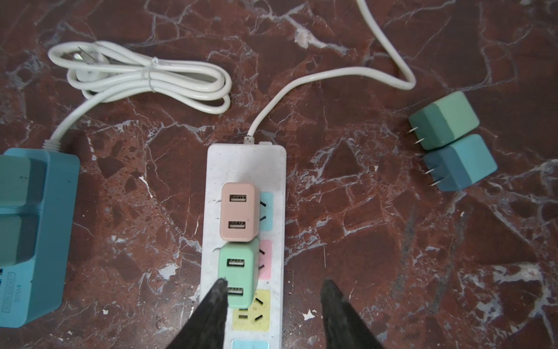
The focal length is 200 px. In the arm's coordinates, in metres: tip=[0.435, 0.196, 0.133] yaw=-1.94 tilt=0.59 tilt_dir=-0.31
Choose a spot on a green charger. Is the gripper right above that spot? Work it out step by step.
Green charger: pixel (239, 255)
Going straight down, the gripper lands at: (273, 245)
Error right in the image ~ -0.024 m
Error up in the image ~ 0.004 m
Image right, in the arm's axes = (cos(yaw), sin(yaw)) = (cos(-1.94), sin(-1.94)) = (-0.361, -0.933)
Image up, in the arm's axes = (-sin(yaw), cos(yaw)) = (0.933, -0.361)
Move = error right * image right + error up * image up = -0.024 * (-0.361, -0.933) + 0.004 * (0.933, -0.361) = (0.012, 0.021) m
Target = tip + move = (0.435, 0.196) + (0.012, 0.021) = (0.447, 0.217) m
Length of the move = sqrt(0.012**2 + 0.021**2) = 0.024 m
Lined up (within 0.02 m)? 0.024 >= 0.02, so no
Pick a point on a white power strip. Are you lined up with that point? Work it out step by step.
White power strip: pixel (252, 164)
Going straight down, the gripper lands at: (273, 245)
Error right in the image ~ -0.020 m
Error up in the image ~ 0.073 m
Image right, in the arm's axes = (cos(yaw), sin(yaw)) = (cos(-1.94), sin(-1.94)) = (-0.361, -0.933)
Image up, in the arm's axes = (-sin(yaw), cos(yaw)) = (0.933, -0.361)
Move = error right * image right + error up * image up = -0.020 * (-0.361, -0.933) + 0.073 * (0.933, -0.361) = (0.075, -0.008) m
Target = tip + move = (0.435, 0.196) + (0.075, -0.008) = (0.510, 0.188) m
Length of the move = sqrt(0.075**2 + (-0.008)**2) = 0.075 m
Lined up (within 0.02 m)? 0.075 >= 0.02, so no
